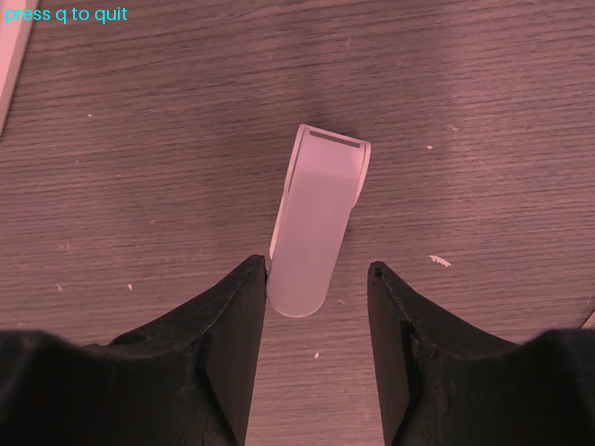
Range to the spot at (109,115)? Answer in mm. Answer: Measured from the camera, the spot at (109,115) is 166 millimeters away.
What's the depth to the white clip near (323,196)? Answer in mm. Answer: The camera sees the white clip near (323,196) at a depth of 144 millimeters.
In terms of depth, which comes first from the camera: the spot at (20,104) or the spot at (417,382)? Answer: The nearer to the camera, of the spot at (20,104) and the spot at (417,382), is the spot at (417,382).
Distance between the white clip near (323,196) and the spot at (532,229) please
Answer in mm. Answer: A straight line from the white clip near (323,196) to the spot at (532,229) would be 95 millimeters long.
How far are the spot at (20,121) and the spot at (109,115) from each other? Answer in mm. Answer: A straight line from the spot at (20,121) to the spot at (109,115) would be 37 millimeters long.
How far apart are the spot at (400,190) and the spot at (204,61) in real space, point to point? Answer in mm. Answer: distance from the spot at (400,190) to the spot at (204,61) is roughly 92 millimeters
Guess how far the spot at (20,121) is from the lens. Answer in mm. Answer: The distance from the camera to the spot at (20,121) is 170 millimeters.
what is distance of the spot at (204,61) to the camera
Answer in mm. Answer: The spot at (204,61) is at a depth of 155 millimeters.
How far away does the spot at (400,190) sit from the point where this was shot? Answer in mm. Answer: In this image, the depth of the spot at (400,190) is roughly 165 millimeters.
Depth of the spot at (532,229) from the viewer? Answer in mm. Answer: The distance from the camera to the spot at (532,229) is 165 millimeters.
